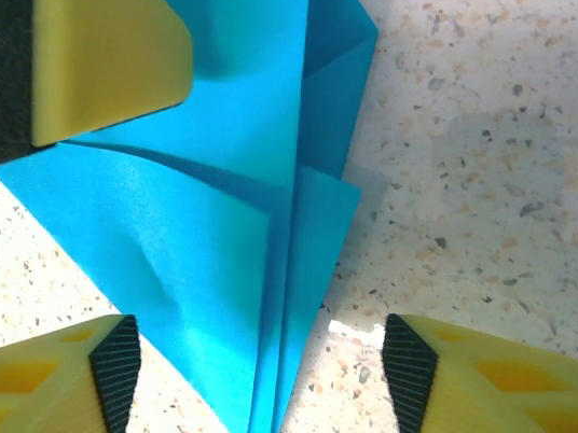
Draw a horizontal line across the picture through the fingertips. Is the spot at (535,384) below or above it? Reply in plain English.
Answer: In the picture, the spot at (535,384) is below the fingertips.
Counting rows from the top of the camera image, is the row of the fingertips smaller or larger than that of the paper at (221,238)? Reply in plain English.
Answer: The row number is larger for the fingertips.
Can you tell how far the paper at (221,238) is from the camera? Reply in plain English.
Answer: Along the camera's viewing axis, the paper at (221,238) is 0.124 m out.
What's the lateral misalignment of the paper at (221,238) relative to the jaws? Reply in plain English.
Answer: The side offset from the fingertips to the paper at (221,238) works out to 0.011 m left.
